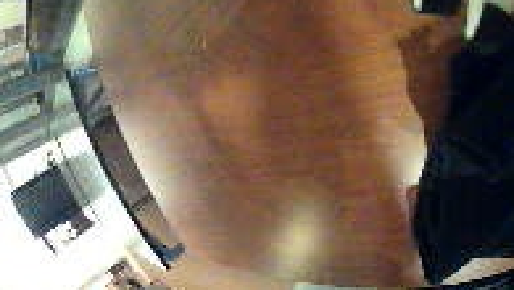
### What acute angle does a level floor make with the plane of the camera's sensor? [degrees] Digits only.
36

